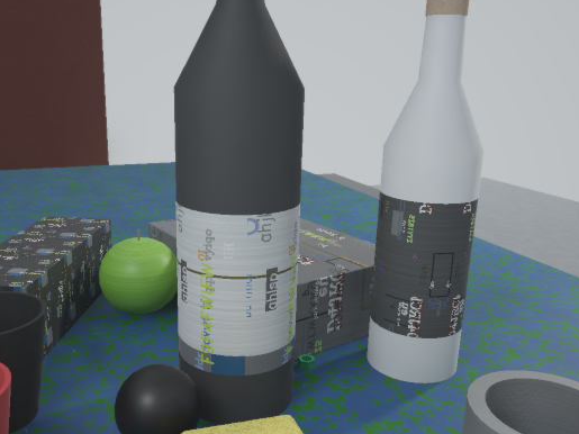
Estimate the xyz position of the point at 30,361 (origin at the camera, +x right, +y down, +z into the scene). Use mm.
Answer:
(-176, 98, 396)

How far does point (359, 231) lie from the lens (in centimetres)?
92.4

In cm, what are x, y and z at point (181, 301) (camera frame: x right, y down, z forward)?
(-7.7, 6.0, 42.2)

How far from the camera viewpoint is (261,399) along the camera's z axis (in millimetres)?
424

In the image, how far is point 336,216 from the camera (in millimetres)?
1005

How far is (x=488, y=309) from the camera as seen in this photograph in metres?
0.65

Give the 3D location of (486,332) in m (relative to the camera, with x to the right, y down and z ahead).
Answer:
(0.190, 0.112, 0.593)

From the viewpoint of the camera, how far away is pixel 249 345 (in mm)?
409

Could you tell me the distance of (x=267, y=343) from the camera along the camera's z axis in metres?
0.41

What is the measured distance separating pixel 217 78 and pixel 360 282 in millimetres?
257

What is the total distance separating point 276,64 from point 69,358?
0.31m

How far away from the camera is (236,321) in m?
0.40

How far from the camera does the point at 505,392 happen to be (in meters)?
0.41

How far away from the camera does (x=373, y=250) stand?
1.967 ft
